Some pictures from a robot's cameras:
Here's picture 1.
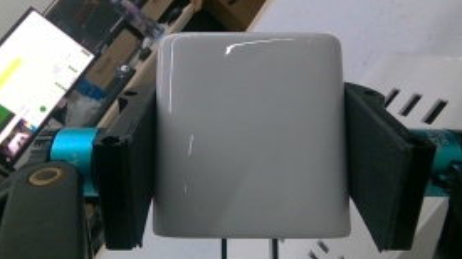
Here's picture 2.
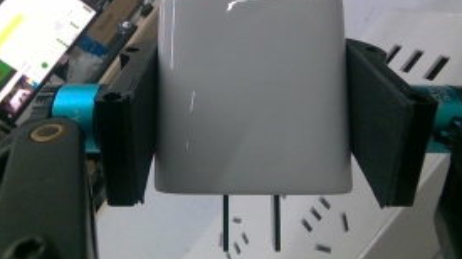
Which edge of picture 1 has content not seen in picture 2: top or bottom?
top
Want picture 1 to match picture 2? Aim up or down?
down
